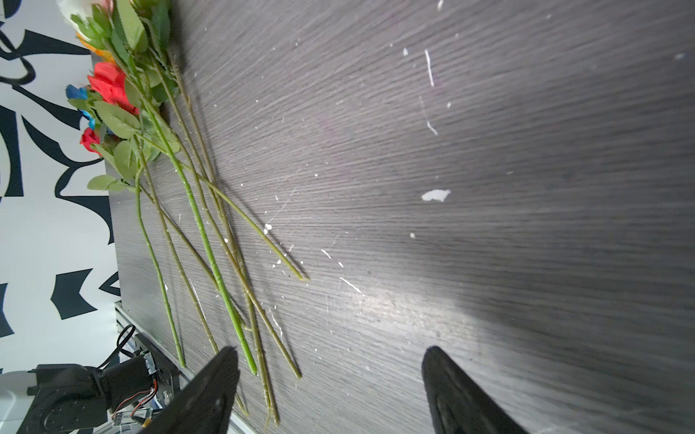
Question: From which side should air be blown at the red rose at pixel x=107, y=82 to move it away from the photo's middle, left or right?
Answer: right

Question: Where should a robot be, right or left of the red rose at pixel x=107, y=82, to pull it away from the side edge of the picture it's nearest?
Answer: right

